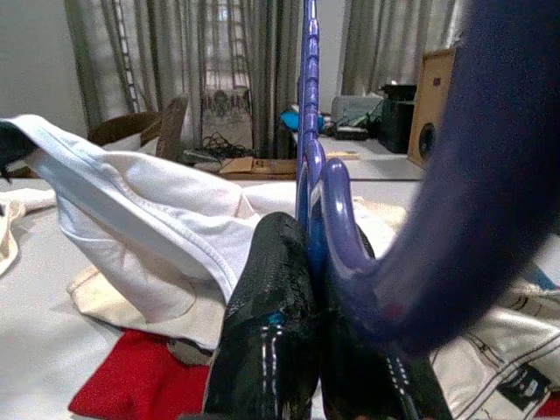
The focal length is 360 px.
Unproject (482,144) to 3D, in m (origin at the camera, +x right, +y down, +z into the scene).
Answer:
(0.029, -0.009, 0.050)

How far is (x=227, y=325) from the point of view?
0.203 ft

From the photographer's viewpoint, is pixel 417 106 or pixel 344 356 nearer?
pixel 344 356

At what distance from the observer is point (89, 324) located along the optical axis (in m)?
0.36

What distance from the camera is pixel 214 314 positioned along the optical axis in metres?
0.30

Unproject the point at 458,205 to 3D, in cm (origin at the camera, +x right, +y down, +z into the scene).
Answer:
(2.7, -0.1, 5.2)

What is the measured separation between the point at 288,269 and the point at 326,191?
0.02 metres

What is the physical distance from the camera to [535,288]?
0.29m

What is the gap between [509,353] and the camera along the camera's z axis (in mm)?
282

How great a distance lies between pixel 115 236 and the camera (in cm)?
26.3

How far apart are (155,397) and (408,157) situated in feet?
3.62

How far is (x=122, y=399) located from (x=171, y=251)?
11.7 centimetres

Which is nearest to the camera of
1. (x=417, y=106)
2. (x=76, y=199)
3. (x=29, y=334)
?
(x=76, y=199)

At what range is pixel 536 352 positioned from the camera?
0.27m

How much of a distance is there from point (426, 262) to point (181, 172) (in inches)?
9.56

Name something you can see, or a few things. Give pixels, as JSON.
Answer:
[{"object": "hanger", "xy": [308, 131]}]

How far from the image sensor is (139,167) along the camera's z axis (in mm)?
251

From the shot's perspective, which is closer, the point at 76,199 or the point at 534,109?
the point at 534,109
